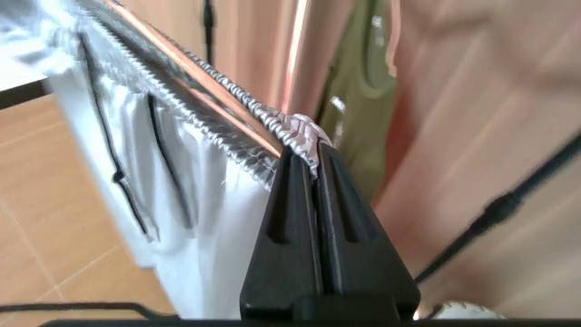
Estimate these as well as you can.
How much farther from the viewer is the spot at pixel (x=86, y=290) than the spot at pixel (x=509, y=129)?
45.6 centimetres
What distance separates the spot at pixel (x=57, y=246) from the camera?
108.7 centimetres
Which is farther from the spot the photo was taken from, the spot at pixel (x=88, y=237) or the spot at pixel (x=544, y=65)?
The spot at pixel (x=88, y=237)
